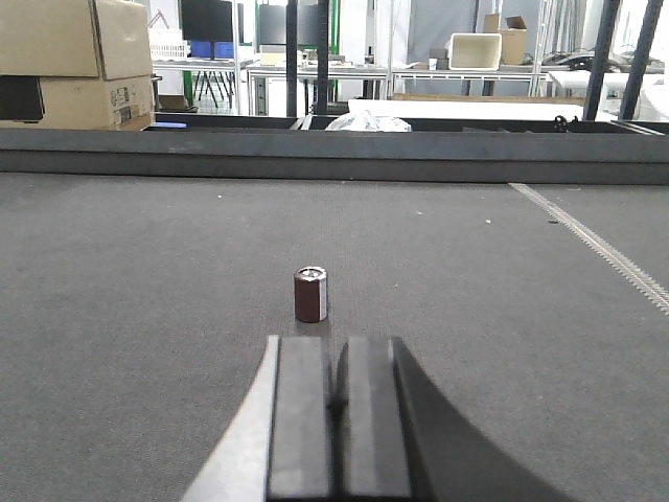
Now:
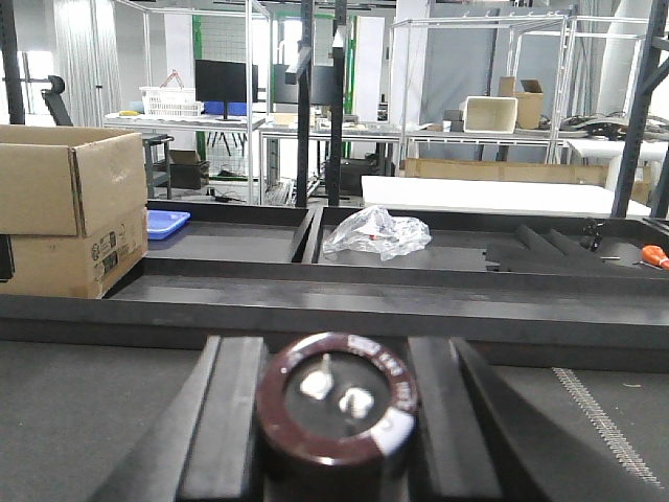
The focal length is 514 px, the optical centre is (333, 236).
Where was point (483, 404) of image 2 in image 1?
on the gripper
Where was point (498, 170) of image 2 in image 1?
[483, 99]
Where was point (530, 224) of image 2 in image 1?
[507, 127]
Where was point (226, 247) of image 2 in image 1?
hidden
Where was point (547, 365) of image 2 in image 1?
[504, 181]
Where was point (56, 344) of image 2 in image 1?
[85, 174]
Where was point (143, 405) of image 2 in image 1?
[167, 200]
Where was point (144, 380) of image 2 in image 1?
[165, 189]
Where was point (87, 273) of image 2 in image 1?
[108, 115]
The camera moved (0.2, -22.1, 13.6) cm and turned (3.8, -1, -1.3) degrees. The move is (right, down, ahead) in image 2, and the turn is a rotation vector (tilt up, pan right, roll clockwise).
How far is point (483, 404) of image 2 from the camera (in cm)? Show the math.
Match in image 1: it moves with the camera, so can't triangulate
Depth by eye ≈ 8.7 cm
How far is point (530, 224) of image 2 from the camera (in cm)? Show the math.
Match in image 1: (507, 127)
Lens distortion: small
With the camera's turn undone = (507, 127) rotated by (-3.8, 1, 1.3) degrees = (517, 166)
Parallax in y = 166 - 224 = -58 px
Pixels from centre = 166 - 236 = -70 px
Depth = (focal length × move down - pixels from centre × move ahead) / parallax = (514 × (-22.1) - (-70) × 13.6) / (-58) = (-11359.4 - (-952)) / (-58) = -10407.4 / (-58) = 179.4 cm
